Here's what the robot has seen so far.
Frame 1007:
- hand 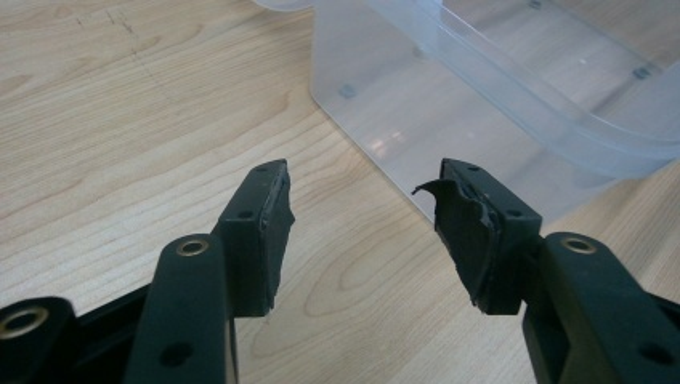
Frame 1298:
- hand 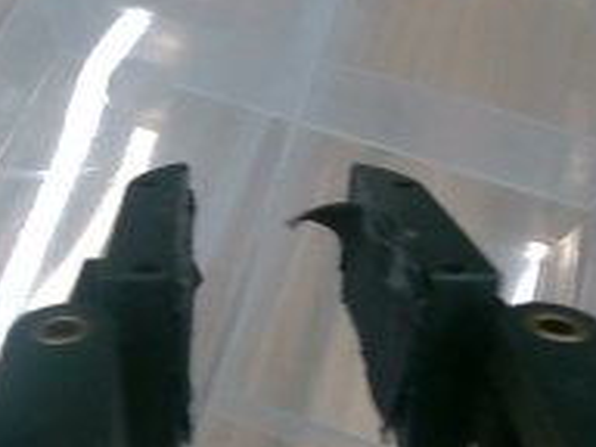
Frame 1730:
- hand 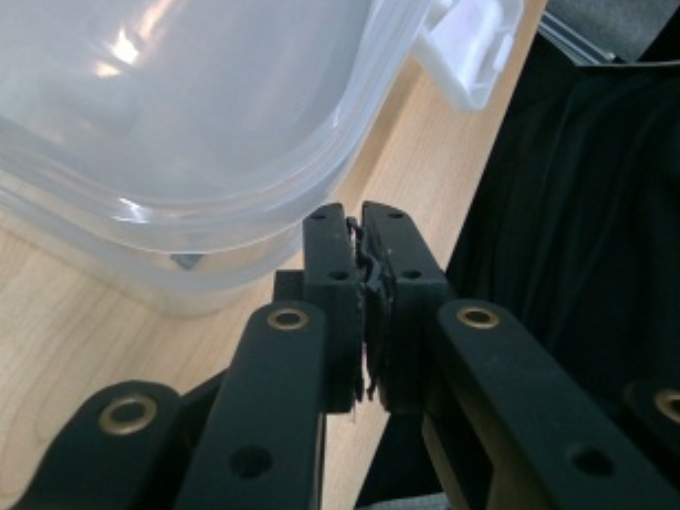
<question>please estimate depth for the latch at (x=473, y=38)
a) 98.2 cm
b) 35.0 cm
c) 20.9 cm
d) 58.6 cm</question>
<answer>c</answer>
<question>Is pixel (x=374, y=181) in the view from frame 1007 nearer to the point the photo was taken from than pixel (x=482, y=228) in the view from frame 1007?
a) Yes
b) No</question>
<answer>b</answer>
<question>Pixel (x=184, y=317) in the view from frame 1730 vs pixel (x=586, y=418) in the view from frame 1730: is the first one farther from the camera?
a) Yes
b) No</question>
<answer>a</answer>
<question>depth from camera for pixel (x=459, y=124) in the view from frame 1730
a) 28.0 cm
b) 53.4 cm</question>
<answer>a</answer>
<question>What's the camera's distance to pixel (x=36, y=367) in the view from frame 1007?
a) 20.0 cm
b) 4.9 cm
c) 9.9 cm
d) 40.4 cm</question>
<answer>b</answer>
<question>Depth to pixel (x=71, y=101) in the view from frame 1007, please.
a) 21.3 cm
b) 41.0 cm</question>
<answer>a</answer>
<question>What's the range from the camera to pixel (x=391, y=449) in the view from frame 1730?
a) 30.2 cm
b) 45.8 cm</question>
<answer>a</answer>
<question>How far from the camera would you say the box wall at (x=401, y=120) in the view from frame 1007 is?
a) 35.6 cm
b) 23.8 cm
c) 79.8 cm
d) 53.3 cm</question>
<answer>b</answer>
